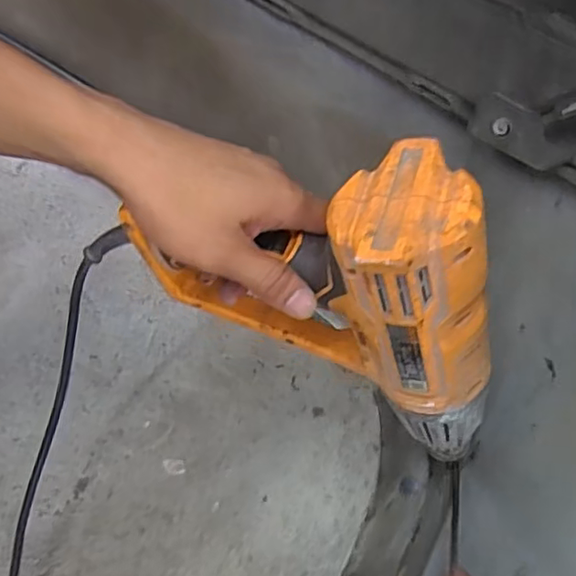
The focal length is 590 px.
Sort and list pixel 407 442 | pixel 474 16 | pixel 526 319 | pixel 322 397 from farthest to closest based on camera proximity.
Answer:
pixel 322 397
pixel 407 442
pixel 526 319
pixel 474 16

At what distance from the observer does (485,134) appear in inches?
14.20

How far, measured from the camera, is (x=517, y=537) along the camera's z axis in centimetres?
45.1

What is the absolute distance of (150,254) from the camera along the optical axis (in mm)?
345

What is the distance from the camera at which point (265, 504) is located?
0.513 metres

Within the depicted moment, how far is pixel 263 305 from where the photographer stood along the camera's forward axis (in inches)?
15.29

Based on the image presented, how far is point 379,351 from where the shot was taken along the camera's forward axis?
327 mm

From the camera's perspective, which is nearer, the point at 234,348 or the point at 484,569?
the point at 484,569

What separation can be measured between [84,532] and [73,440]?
82 millimetres

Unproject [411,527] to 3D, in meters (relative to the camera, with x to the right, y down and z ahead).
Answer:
(0.095, 0.182, 0.449)

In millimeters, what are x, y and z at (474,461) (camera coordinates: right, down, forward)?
(151, 140, 475)

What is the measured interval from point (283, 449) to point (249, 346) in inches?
4.32

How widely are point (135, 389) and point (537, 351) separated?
35.9cm

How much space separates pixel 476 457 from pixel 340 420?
0.126 m

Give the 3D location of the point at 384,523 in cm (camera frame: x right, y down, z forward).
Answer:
(7.4, 18.1, 45.3)

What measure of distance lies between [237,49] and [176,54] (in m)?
0.076

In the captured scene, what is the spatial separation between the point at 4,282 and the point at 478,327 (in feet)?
1.657

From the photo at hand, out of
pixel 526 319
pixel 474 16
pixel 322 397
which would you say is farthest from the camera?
pixel 322 397

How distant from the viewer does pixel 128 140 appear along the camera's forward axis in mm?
280

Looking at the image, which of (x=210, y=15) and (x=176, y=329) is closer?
(x=210, y=15)

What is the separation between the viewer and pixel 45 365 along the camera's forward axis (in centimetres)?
58.0

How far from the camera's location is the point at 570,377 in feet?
1.263

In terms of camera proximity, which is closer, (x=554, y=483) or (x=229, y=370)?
(x=554, y=483)
